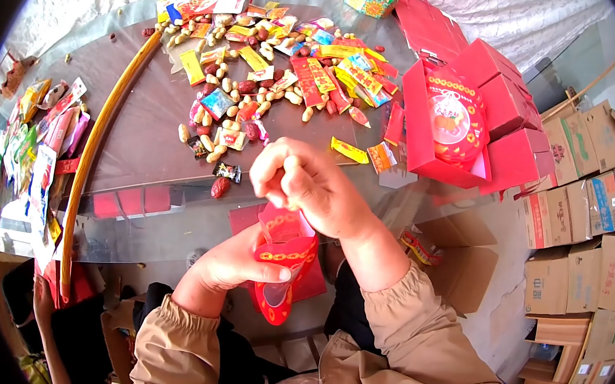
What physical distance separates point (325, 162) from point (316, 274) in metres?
0.438

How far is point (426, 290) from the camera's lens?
0.247 meters

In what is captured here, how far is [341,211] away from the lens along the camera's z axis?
201 mm

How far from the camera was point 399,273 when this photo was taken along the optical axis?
0.246m

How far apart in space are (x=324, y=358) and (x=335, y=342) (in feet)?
0.129

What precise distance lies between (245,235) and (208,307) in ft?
0.366

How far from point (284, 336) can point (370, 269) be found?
699mm

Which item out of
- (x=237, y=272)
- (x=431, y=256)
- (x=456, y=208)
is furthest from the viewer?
(x=431, y=256)

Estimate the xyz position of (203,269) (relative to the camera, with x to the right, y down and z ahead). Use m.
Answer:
(-0.128, 0.093, 0.246)

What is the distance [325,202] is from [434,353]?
235mm

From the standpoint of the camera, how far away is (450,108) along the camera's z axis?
1.304 feet

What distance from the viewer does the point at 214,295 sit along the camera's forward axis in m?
0.255

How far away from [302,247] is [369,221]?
0.076m

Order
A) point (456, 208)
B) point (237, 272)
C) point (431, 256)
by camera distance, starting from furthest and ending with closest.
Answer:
1. point (431, 256)
2. point (456, 208)
3. point (237, 272)

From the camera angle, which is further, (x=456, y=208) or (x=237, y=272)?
(x=456, y=208)

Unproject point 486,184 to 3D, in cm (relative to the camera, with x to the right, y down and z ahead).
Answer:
(41.8, -1.8, 41.5)

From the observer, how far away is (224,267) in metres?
0.237

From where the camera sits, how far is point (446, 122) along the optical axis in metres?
0.409

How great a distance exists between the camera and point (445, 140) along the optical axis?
415mm

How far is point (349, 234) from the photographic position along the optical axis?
0.216 metres

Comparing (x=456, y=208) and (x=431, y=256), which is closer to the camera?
(x=456, y=208)

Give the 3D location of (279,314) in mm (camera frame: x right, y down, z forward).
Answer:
(-43, 179, 297)
